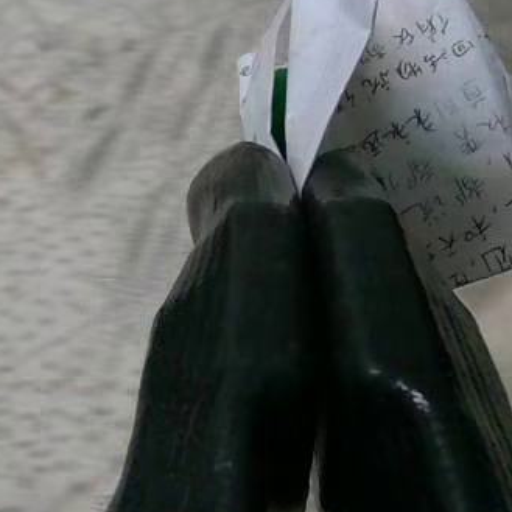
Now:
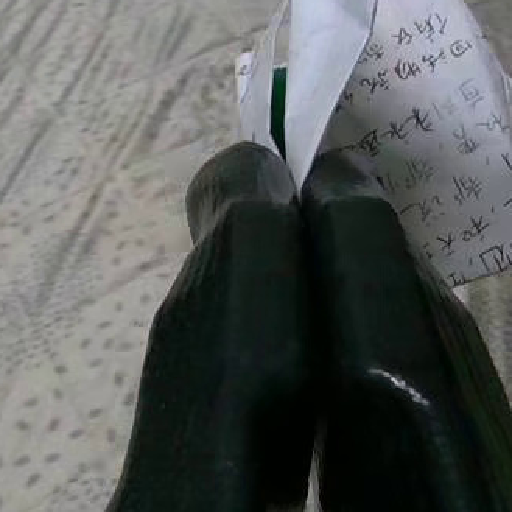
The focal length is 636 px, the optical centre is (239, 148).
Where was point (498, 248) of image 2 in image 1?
moved
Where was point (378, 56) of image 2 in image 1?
moved
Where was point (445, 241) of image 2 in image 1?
moved
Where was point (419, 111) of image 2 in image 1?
moved
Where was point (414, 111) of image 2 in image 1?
moved
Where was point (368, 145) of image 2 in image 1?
moved
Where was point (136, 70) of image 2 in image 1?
out of view
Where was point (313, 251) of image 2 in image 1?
on the gripper
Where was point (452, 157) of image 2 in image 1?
moved
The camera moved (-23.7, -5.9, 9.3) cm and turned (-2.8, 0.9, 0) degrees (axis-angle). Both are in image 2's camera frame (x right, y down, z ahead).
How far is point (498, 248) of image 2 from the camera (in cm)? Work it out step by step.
Match in image 1: it moved, so can't triangulate
Depth by eye: about 11.3 cm
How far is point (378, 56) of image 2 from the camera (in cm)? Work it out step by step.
Match in image 1: it moved, so can't triangulate
Depth by eye: about 11.0 cm
